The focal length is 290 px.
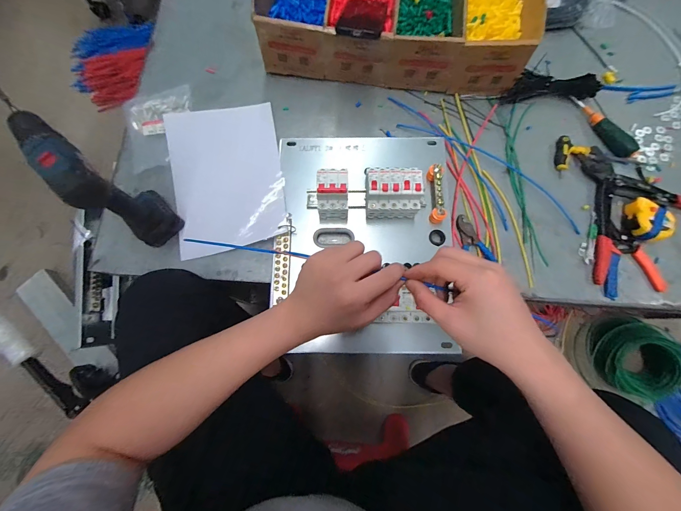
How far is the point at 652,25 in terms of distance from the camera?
690 mm

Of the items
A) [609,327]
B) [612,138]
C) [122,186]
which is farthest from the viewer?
[609,327]

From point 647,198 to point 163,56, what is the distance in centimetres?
101.7

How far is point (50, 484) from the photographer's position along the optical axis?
0.25 m

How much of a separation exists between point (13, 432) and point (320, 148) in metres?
1.19

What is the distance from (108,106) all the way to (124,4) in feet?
1.60

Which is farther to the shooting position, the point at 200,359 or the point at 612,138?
the point at 612,138

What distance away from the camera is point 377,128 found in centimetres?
59.7

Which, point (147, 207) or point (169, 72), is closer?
point (147, 207)

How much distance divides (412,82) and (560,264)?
0.46 metres

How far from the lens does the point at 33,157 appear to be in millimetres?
322

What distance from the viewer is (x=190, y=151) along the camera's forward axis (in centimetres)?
55.0

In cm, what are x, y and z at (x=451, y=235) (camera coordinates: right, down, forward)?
(20.2, -3.5, 52.5)

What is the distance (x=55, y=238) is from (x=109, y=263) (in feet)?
2.13

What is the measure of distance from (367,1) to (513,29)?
304mm

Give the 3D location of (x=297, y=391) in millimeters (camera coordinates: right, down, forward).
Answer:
(-130, 415, 877)

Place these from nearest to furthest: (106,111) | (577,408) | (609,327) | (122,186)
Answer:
(577,408), (122,186), (609,327), (106,111)

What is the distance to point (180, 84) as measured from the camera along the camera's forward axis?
60.0 cm

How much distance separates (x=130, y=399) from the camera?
308 mm

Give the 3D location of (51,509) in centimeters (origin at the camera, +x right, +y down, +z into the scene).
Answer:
(-23.6, 20.8, 23.5)

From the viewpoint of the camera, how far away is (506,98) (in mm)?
616

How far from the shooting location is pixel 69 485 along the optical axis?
0.830 feet

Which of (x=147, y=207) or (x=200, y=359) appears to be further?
(x=147, y=207)
